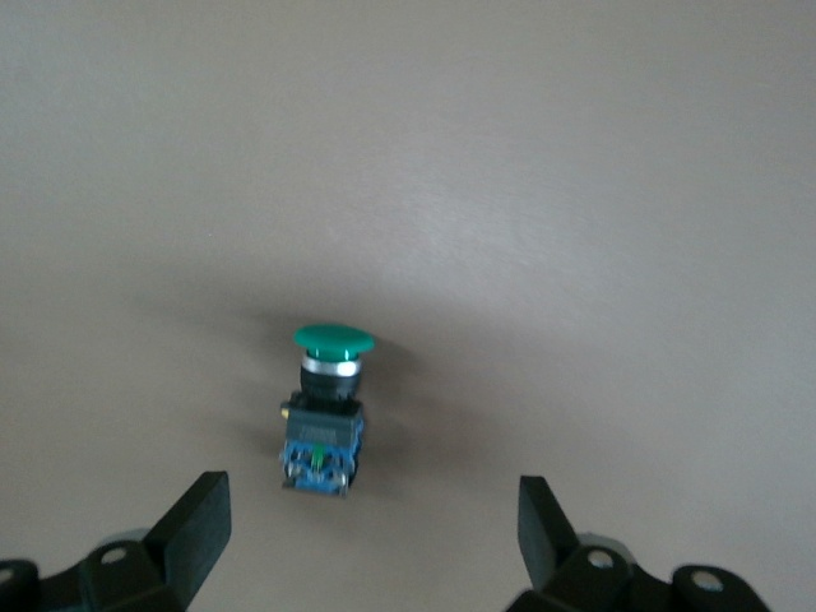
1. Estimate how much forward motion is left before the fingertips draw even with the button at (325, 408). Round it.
Around 7 cm
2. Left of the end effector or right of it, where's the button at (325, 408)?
Left
